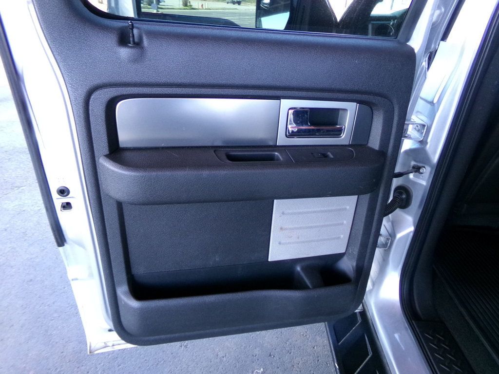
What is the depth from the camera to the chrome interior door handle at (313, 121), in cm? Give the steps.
Opposite edges: (286, 122), (345, 122)
Real size across the view: about 13.4 cm
Apparent size = 345 - 286 = 59 px
Focal length: about 350 px
Depth = focal length * real size / apparent size = 350 * 13.4 / 59 = 79.5 cm
